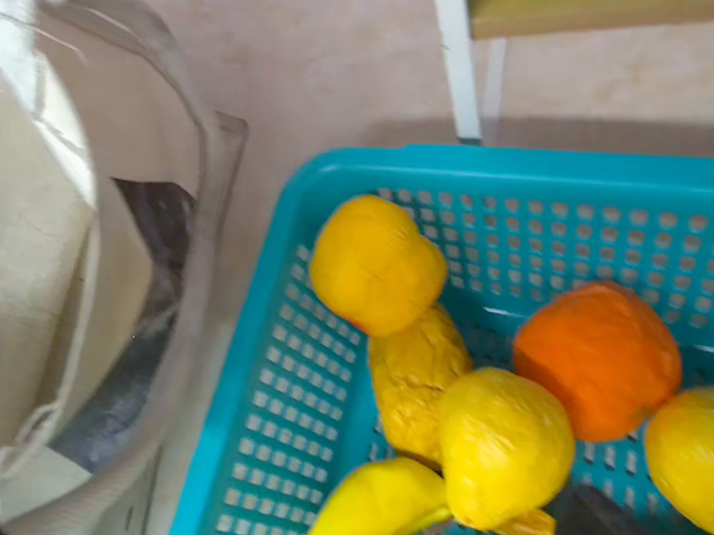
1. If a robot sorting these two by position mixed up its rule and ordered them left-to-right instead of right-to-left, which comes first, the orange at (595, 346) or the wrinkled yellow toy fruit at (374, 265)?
the wrinkled yellow toy fruit
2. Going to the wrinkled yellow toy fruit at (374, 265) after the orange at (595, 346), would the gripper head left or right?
left
